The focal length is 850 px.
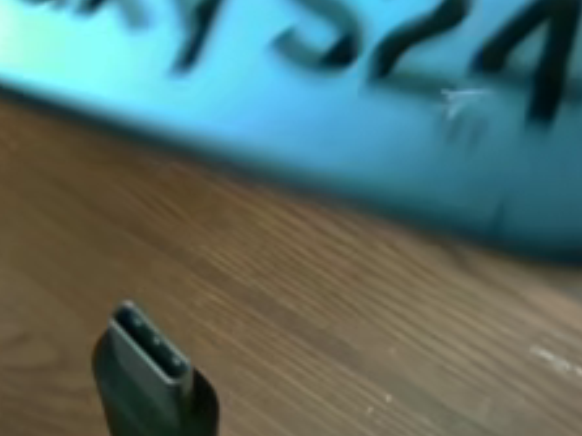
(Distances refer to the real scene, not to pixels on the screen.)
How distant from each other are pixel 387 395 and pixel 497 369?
0.171 feet

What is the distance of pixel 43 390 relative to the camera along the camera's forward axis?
0.486 metres

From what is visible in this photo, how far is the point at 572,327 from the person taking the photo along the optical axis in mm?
388

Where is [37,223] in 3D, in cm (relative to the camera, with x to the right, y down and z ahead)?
(-15.6, 0.3, 50.6)

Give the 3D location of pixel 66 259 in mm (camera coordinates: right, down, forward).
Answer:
(-134, 25, 494)

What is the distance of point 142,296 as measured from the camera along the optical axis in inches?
18.54

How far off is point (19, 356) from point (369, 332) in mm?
216

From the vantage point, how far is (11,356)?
498 millimetres

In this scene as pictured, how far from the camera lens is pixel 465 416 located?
1.307 feet

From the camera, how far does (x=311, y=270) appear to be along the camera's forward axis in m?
0.437

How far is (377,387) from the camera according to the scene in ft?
1.361

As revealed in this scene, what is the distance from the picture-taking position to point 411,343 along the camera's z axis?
1.353ft

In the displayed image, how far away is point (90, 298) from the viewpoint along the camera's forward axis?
1.585 feet

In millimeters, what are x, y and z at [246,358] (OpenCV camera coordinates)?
(-24, 73, 442)
